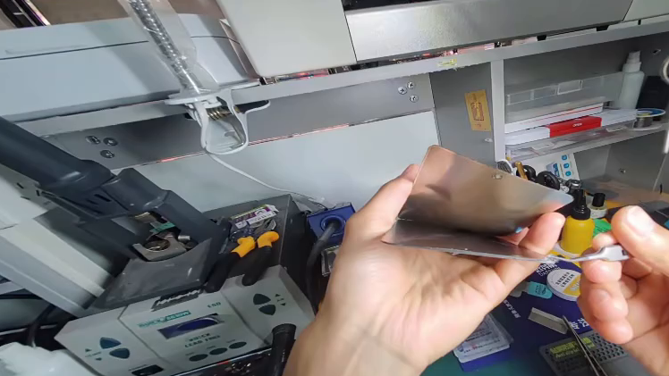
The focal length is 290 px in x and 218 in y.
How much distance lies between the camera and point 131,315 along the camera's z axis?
1.051 ft

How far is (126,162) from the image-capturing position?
1.639 ft

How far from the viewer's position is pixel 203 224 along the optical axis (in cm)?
38.3

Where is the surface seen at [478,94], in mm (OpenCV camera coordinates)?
(174, -152, 315)

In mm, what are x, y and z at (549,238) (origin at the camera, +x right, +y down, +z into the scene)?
(104, 34, 119)

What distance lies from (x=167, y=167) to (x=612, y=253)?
23.81 inches

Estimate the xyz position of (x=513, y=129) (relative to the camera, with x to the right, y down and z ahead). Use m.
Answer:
(0.220, -0.098, 0.313)

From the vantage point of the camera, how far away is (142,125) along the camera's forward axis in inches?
18.61

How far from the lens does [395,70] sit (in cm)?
27.1

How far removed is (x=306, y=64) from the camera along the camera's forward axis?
0.862ft

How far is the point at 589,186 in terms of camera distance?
17.56 inches

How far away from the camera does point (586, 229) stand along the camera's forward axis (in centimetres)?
30.3

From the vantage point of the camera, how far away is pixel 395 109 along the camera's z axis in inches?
18.38
